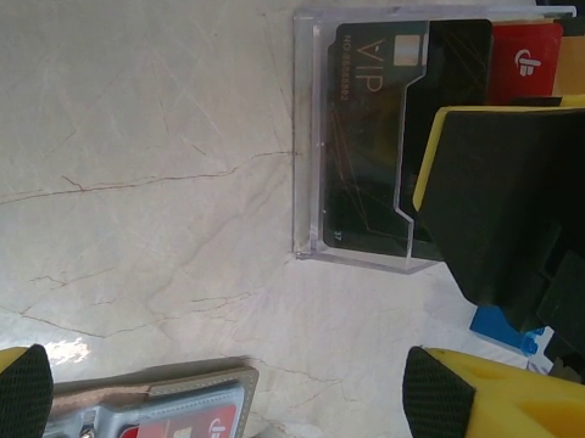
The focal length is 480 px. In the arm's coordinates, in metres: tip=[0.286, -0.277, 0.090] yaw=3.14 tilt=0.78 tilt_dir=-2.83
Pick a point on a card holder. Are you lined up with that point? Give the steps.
Card holder: pixel (150, 416)
Spot straight below the gripper: (62, 271)
Gap right in the image: about 0.022 m
Gap up in the image: about -0.057 m
Image right, in the arm's axes = (cos(yaw), sin(yaw)) = (cos(3.14), sin(3.14)) = (-1.000, 0.002)
Image up, in the arm's axes = (-sin(yaw), cos(yaw)) = (-0.002, -1.000)
Move = gap right * image right + gap up * image up = 0.022 * (-1.000, 0.002) + (-0.057) * (-0.002, -1.000) = (-0.022, 0.057) m
Goal = tip + move = (0.286, -0.277) + (-0.022, 0.057) = (0.264, -0.220) m
Length of the move = sqrt((-0.022)^2 + 0.057^2) = 0.061 m
Lined up (within 0.02 m)? 0.061 >= 0.02, so no
